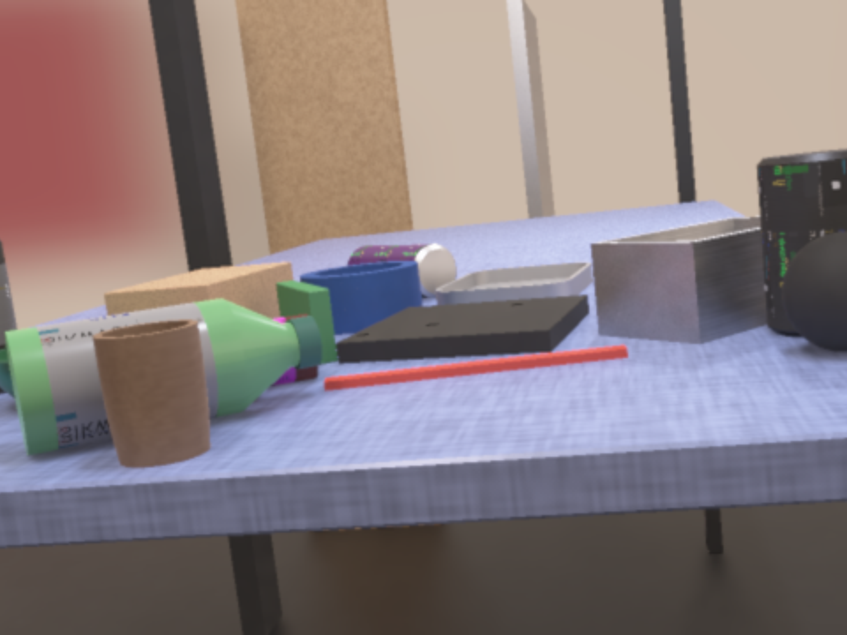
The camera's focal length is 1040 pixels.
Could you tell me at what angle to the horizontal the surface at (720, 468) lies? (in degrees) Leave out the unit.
90
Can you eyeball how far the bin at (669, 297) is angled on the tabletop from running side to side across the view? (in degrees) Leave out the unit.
35
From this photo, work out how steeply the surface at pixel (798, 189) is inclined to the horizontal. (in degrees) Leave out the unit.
90
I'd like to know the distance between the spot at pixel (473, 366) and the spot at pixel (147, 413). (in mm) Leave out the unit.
209
